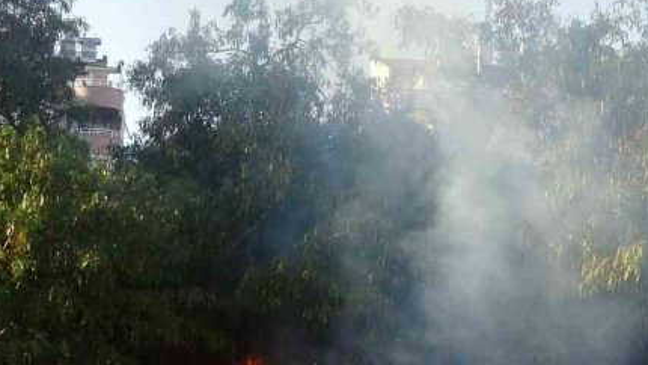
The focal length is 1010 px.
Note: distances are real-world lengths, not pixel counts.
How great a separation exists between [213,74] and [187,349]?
3.62 m

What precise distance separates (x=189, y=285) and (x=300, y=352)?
1.58 m

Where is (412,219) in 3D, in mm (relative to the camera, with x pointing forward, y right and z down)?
(11807, 1039, 435)

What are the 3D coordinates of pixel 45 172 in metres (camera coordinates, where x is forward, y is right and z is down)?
(10.15, -2.66, -0.10)

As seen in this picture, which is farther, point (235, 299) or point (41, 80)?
point (41, 80)

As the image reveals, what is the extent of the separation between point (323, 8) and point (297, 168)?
9.54 feet

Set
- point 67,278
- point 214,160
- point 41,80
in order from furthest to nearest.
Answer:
point 41,80 > point 214,160 > point 67,278

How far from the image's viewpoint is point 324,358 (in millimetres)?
12010

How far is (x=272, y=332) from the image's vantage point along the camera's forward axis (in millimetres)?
12347

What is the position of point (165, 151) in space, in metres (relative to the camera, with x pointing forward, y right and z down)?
(12.93, -1.96, -0.39)

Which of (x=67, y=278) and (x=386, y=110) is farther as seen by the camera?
(x=386, y=110)

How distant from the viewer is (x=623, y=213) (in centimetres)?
1028

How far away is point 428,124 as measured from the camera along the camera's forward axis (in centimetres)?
1236

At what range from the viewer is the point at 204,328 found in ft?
38.4

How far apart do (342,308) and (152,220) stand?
2257 mm

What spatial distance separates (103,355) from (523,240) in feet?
15.0

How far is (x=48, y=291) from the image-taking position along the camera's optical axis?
10168mm

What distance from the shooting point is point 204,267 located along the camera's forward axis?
479 inches

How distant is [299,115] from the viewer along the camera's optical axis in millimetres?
12748

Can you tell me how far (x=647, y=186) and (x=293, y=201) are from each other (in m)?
4.24

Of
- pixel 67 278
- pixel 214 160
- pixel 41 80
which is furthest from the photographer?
pixel 41 80

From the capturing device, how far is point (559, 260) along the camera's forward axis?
420 inches

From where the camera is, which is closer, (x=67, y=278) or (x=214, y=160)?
(x=67, y=278)
